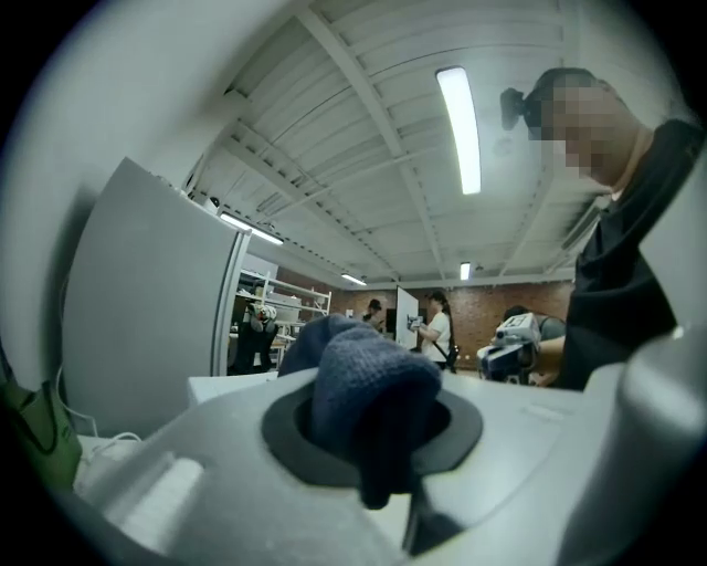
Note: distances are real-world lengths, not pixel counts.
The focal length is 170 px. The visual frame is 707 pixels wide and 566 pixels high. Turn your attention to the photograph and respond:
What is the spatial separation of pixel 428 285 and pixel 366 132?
4347mm

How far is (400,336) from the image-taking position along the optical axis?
6.602 ft

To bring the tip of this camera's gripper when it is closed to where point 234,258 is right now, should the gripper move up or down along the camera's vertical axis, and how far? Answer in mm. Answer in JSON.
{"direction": "up", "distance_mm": 138}

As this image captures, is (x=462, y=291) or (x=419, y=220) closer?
(x=419, y=220)

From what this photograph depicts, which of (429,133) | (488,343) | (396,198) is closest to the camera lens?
(429,133)

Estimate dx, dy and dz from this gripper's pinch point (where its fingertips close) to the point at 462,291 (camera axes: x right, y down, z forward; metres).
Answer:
(2.898, 0.251, 4.146)

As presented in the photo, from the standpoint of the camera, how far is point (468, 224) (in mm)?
2378

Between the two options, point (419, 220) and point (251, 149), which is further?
point (419, 220)

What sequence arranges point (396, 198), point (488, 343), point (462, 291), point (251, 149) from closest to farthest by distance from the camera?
point (251, 149) → point (396, 198) → point (488, 343) → point (462, 291)

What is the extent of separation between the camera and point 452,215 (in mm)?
2245

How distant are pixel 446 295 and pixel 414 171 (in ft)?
12.35

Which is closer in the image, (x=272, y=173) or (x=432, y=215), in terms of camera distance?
(x=272, y=173)

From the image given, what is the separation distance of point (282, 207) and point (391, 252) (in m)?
2.48

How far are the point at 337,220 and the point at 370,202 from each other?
75.0cm

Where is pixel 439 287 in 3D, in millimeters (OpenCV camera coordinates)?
(2365, 221, 4648)

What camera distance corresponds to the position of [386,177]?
71.66 inches

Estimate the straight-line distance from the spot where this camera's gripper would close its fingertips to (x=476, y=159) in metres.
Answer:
1.63

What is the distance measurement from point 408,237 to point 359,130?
2113 millimetres

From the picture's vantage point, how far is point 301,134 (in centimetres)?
131.3

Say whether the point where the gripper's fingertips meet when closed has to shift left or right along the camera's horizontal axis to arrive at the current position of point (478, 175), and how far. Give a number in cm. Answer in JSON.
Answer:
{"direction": "right", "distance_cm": 102.8}

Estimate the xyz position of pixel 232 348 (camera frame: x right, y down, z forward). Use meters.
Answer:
(-1.457, 0.787, 1.567)

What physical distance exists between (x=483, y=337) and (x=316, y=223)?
15.554 ft

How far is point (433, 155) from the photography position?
1406 mm

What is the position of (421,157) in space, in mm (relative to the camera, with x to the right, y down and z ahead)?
(657, -1302, 1465)

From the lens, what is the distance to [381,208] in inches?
94.13

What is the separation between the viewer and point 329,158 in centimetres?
162.0

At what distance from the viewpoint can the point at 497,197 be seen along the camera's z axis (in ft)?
5.54
